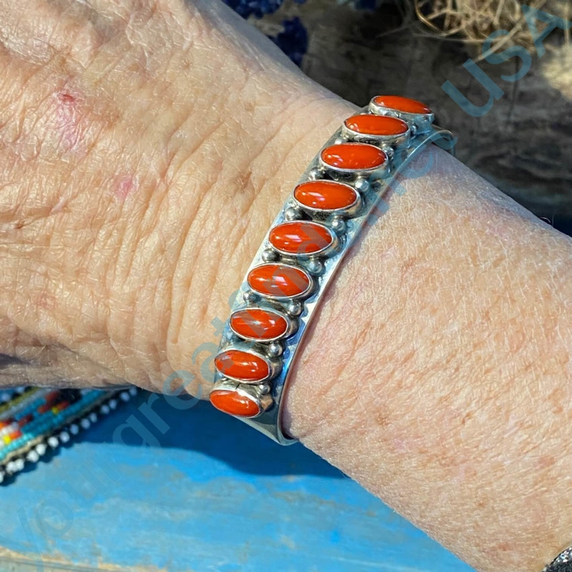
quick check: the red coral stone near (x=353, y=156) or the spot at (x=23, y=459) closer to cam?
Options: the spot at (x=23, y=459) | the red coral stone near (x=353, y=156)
the red coral stone near (x=353, y=156)
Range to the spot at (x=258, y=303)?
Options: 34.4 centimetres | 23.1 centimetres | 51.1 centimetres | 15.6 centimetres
15.6 centimetres
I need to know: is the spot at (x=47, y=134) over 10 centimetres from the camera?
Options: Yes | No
Yes
